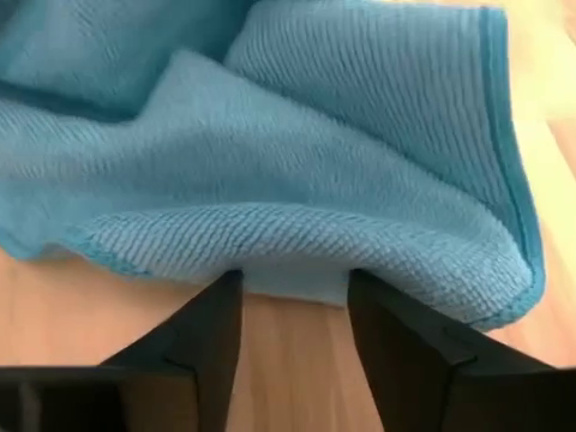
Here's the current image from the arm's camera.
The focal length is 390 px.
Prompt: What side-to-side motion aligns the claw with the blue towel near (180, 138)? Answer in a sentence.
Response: Taken left-right from the claw, the blue towel near (180, 138) is located 0.035 meters to the left.

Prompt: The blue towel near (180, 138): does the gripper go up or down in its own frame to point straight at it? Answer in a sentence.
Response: In gripper coordinates, pointing straight at the blue towel near (180, 138) requires the gripper to move up.

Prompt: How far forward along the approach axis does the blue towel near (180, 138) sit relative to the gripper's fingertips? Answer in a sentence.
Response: The gripper's remaining advance to be level with the blue towel near (180, 138) is 0.014 meters.

